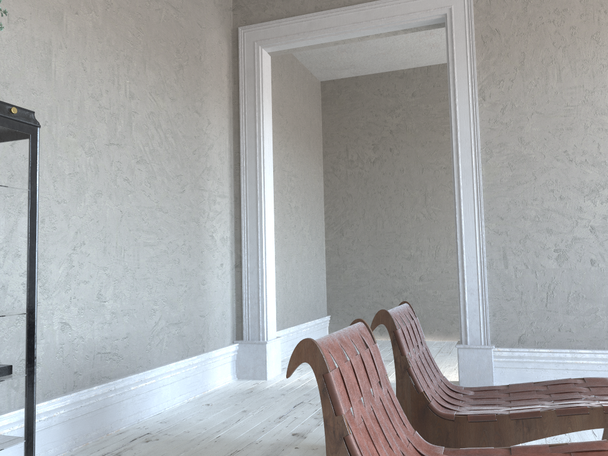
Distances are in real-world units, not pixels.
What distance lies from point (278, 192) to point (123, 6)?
2470 millimetres

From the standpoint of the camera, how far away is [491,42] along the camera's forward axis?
387 centimetres

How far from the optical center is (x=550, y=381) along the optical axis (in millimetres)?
2330

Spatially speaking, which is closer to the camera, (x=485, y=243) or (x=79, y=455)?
(x=79, y=455)

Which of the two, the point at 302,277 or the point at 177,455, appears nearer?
the point at 177,455

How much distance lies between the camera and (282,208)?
17.8ft

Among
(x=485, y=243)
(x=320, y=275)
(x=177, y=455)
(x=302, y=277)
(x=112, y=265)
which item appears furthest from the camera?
(x=320, y=275)

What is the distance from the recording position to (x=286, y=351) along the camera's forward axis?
531 centimetres

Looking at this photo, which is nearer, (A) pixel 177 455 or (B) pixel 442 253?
(A) pixel 177 455

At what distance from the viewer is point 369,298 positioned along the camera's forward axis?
6441 millimetres

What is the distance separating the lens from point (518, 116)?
12.4 ft

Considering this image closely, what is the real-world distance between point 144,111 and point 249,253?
1.47m

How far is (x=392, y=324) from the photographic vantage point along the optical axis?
2.09 metres

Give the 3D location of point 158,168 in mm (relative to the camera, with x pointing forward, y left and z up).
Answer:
(3498, 1117, 397)

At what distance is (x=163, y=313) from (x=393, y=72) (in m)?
4.38

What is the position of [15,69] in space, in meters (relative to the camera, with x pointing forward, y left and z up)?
(2.49, 1.47, 0.75)

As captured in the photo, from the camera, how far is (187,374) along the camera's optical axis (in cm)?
365

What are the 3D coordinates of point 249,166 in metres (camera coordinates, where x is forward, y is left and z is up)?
(4.42, 0.65, 0.52)

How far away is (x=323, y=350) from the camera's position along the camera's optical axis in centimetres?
132

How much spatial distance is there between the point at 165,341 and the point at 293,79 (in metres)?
3.52

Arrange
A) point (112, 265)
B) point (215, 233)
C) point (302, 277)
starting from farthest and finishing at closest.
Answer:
point (302, 277) → point (215, 233) → point (112, 265)

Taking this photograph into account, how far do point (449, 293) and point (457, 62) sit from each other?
302 cm

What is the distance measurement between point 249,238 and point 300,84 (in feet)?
8.27
